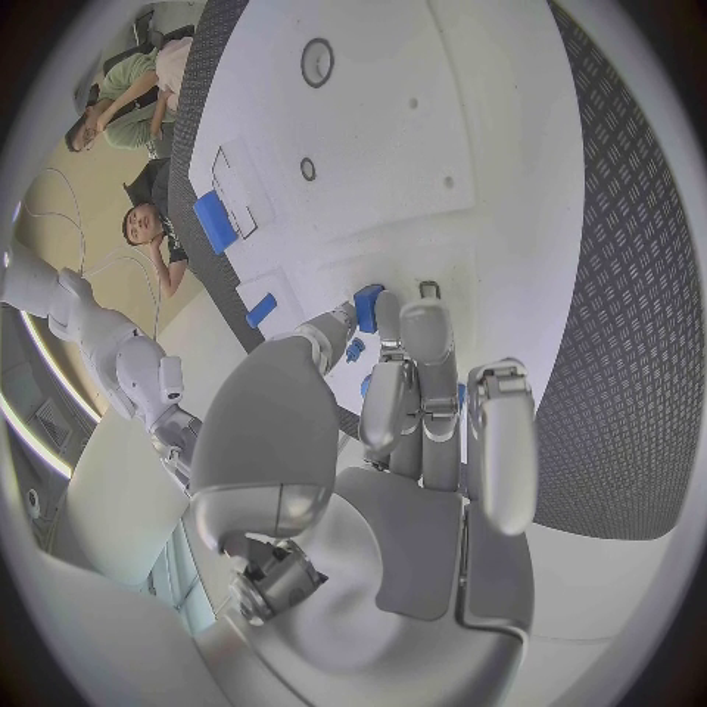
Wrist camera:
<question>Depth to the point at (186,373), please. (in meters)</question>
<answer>Around 1.161 m.</answer>
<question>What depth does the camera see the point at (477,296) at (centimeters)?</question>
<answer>Around 9.1 cm.</answer>
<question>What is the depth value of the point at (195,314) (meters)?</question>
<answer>Around 1.197 m.</answer>
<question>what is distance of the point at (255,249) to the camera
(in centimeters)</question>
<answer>Around 19.6 cm.</answer>
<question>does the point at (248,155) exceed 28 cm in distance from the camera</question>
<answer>No.</answer>
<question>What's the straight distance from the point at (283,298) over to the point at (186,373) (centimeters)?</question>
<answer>Around 153.2 cm.</answer>
